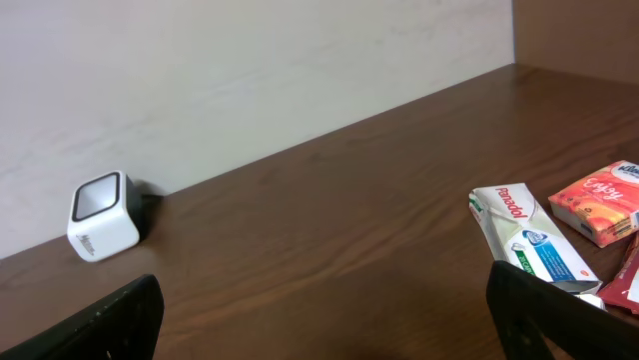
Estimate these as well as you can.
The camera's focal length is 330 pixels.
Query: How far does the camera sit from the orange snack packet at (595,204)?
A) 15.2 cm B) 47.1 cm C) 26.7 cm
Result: C
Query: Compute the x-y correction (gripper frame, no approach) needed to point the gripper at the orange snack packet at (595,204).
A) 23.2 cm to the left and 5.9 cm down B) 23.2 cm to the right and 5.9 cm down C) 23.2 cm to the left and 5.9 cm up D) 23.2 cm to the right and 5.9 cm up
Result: B
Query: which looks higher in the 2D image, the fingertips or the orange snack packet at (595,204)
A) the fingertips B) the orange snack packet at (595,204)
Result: B
